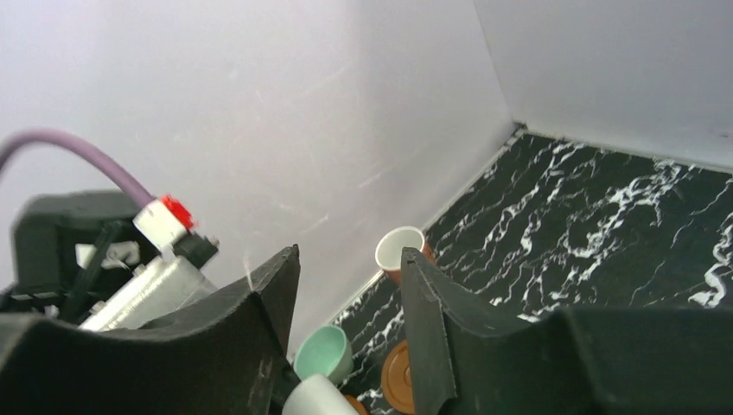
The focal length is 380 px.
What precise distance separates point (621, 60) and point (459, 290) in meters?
0.63

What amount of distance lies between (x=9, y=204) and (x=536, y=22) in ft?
2.55

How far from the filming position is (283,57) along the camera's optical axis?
1.741ft

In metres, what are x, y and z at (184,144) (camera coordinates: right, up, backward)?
(-0.247, 0.090, -0.503)

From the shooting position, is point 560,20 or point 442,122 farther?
point 442,122

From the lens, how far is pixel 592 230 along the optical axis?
0.55m

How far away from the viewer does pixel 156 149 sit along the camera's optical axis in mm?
487

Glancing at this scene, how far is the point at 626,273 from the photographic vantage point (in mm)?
484

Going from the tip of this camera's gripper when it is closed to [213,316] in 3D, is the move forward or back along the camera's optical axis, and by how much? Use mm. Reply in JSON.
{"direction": "back", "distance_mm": 71}

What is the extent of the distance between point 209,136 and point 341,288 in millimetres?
371

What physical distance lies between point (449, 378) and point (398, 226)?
27.02 inches

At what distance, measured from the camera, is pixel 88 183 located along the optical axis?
1.514 ft

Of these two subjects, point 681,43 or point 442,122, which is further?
point 442,122

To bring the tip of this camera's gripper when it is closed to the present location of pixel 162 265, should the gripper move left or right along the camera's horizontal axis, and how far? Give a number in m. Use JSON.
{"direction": "left", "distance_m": 0.074}

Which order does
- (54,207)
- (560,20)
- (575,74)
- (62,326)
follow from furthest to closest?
1. (575,74)
2. (560,20)
3. (54,207)
4. (62,326)

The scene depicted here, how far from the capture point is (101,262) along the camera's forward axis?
0.20 m

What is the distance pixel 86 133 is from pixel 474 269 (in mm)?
564

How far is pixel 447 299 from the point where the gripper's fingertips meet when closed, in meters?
0.07

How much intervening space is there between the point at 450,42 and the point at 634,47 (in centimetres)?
28.0

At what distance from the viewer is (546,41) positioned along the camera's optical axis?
621mm

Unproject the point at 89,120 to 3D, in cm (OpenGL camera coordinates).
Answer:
(-33.1, 10.8, -44.1)

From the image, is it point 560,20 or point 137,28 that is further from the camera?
point 560,20

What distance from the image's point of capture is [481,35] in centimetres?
70.0

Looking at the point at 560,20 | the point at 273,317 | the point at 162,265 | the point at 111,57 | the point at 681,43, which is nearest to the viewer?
the point at 273,317

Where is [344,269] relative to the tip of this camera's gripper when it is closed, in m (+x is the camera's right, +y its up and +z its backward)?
(-0.036, -0.093, -0.568)

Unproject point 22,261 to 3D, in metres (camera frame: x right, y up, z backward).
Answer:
(-0.187, -0.027, -0.201)

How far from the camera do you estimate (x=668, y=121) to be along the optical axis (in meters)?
0.56
